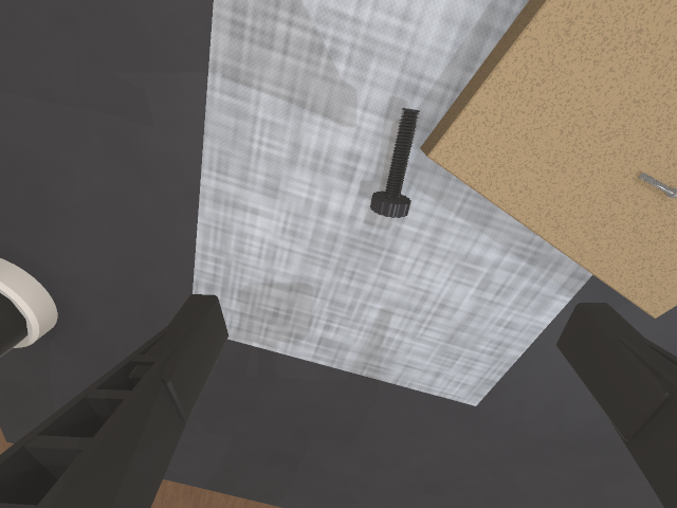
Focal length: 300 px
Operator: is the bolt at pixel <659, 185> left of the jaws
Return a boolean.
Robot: False
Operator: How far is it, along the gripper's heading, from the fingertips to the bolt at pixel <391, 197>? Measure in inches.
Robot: 4.4 in
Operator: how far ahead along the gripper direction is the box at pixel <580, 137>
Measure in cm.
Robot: 10.1 cm
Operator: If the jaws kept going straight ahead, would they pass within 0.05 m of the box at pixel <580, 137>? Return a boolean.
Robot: False
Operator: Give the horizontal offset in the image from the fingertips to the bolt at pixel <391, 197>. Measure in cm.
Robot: 1.2 cm right
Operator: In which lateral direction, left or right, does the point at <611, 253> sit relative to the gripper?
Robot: Right
